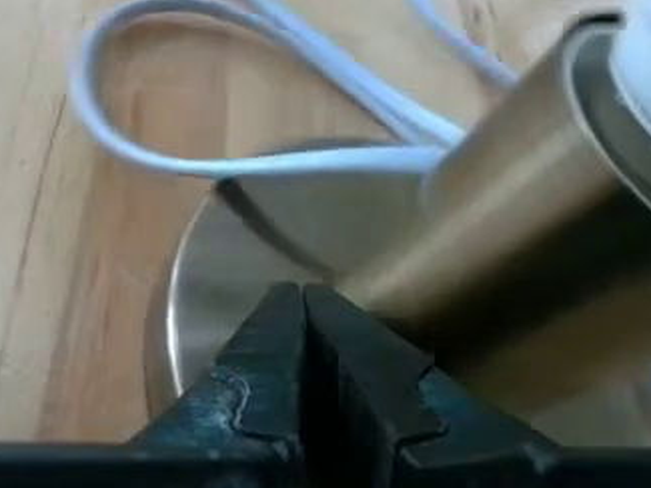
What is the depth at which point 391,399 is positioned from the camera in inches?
2.70

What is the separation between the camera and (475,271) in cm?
9.4

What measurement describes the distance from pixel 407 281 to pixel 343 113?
84mm

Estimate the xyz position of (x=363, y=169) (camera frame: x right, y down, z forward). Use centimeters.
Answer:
(0.8, -1.7, 14.9)

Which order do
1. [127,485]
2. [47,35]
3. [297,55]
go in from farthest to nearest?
[297,55], [47,35], [127,485]

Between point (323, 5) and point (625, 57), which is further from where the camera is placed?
point (323, 5)

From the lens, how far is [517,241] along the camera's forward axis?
0.088m

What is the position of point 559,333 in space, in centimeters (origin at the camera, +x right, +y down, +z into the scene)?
(3.1, 1.2, 9.1)

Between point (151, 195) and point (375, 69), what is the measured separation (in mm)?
87

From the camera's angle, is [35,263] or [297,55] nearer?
[35,263]

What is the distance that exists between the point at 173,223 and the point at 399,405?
0.082m

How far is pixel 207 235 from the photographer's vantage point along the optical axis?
0.404 feet

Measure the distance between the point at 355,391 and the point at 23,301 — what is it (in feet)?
0.238

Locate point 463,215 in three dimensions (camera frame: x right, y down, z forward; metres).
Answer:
(0.019, -0.004, 0.094)

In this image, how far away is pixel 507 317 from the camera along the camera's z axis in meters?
0.093

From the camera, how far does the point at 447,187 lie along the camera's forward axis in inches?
3.88

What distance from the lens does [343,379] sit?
7.6 centimetres

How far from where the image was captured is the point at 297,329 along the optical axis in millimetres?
87

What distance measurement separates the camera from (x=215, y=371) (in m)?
0.073

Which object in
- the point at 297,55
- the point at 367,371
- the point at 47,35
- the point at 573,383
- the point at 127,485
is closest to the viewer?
the point at 127,485

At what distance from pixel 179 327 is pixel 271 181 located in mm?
40

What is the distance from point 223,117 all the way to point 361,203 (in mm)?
43

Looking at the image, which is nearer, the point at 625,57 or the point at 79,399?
the point at 625,57
